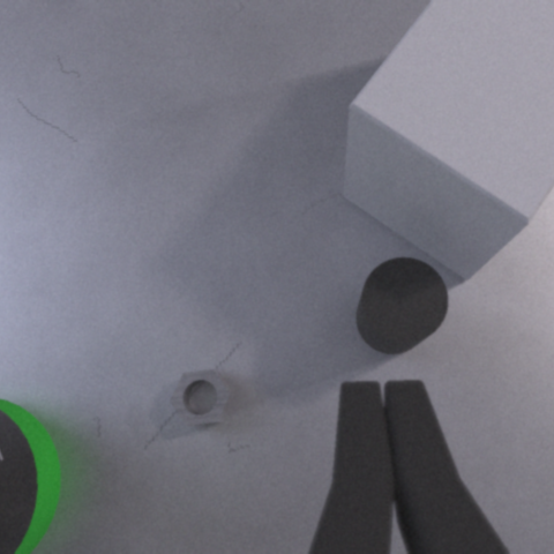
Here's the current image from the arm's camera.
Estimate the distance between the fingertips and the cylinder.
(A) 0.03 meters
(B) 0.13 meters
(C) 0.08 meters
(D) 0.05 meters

(D) 0.05 meters

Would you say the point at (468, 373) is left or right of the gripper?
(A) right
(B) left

(A) right

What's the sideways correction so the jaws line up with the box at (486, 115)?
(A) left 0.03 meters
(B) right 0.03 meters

(B) right 0.03 meters

